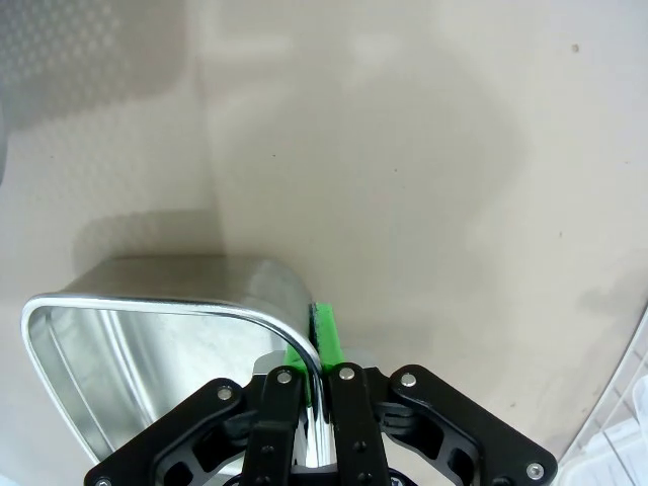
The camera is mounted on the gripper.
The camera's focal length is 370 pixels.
Along the camera's viewing axis, the spot at (277, 255) is 0.143 m out.
The estimated depth of the spot at (531, 238) from the camera is 0.142 m.
Between the spot at (321, 78) and the spot at (375, 246), the more distant from the lens is the spot at (375, 246).
Depth comparison of the spot at (206, 152) and the spot at (275, 398): the farther is the spot at (206, 152).
From the look of it, the spot at (549, 156) is 0.128 m from the camera.
